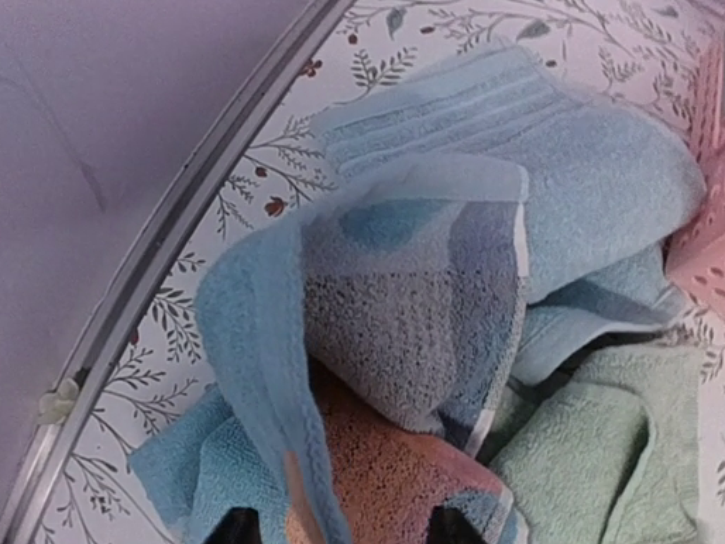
estimated depth of pixel 144,247 (m): 0.276
pixel 676,45 vs pixel 208,486 depth delta (m): 0.132
estimated depth of pixel 697,248 (m): 0.193
dist pixel 144,247 to pixel 703,375 (m): 0.335
3D dist pixel 137,47 to pixel 676,45 (m): 0.369
pixel 137,47 camera depth (m): 0.224
distance camera to pixel 645,317 (m): 0.211
pixel 703,375 depth (from camera) (m): 0.214
